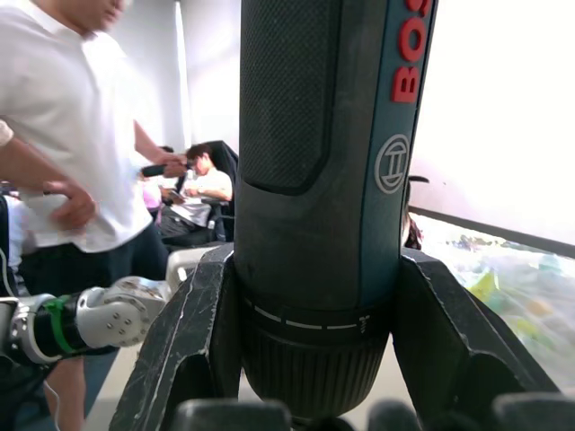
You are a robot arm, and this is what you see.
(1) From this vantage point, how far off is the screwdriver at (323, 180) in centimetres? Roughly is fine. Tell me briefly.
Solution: 6 centimeters or so.
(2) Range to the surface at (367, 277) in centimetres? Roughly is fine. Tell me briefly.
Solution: Around 7 centimeters.
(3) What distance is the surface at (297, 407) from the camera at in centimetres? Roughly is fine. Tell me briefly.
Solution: 8 centimeters.
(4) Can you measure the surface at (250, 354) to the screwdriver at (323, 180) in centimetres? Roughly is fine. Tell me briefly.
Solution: About 5 centimeters.
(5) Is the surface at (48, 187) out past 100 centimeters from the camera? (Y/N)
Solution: N
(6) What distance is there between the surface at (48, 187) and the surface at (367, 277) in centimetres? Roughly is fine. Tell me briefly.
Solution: 90 centimeters
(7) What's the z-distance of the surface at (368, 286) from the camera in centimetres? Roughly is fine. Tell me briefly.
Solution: Estimated at 7 centimeters.
